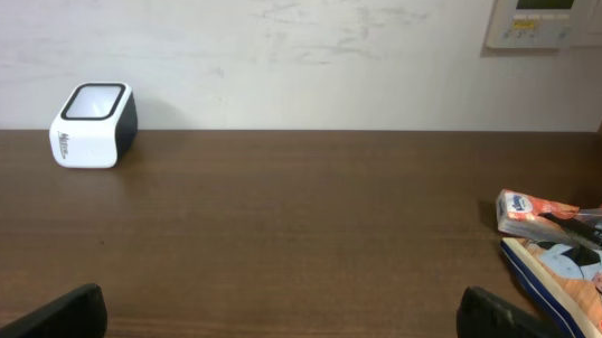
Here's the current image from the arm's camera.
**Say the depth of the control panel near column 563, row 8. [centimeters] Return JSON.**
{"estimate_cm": 56.0}

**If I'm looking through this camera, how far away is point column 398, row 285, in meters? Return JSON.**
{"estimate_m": 0.327}

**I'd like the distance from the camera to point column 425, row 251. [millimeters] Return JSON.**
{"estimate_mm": 370}

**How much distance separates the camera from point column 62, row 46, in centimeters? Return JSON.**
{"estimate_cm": 55.1}

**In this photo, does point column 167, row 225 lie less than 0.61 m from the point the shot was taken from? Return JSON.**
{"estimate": true}

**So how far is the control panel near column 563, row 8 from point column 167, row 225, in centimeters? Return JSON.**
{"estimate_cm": 63.7}

